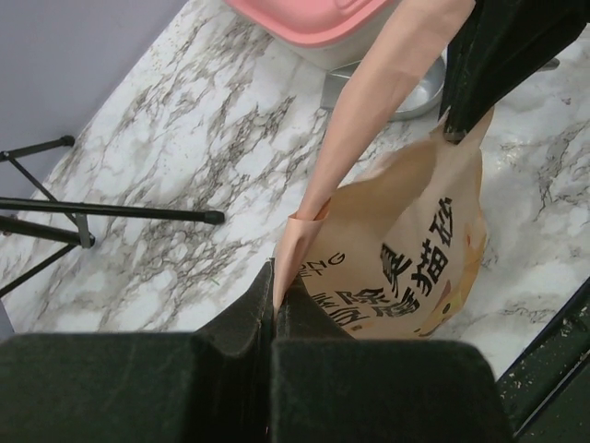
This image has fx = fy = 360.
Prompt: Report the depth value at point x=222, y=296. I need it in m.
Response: Somewhere near 0.439 m.

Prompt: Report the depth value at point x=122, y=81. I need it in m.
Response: Somewhere near 0.638 m.

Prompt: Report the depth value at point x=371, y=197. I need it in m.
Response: Somewhere near 0.158 m.

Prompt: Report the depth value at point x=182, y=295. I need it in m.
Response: Somewhere near 0.462 m.

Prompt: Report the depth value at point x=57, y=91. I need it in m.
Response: Somewhere near 0.593 m.

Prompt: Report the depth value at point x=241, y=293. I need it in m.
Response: Somewhere near 0.431 m.

